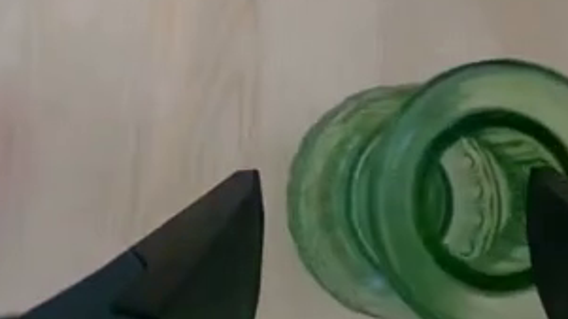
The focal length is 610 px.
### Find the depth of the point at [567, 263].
About 8.8 cm from the camera.

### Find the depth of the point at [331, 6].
About 23.8 cm from the camera.

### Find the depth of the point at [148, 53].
About 23.7 cm from the camera.

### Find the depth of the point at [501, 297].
About 10.9 cm from the camera.

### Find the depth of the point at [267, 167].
About 23.4 cm from the camera.

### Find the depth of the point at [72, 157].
About 23.4 cm from the camera.

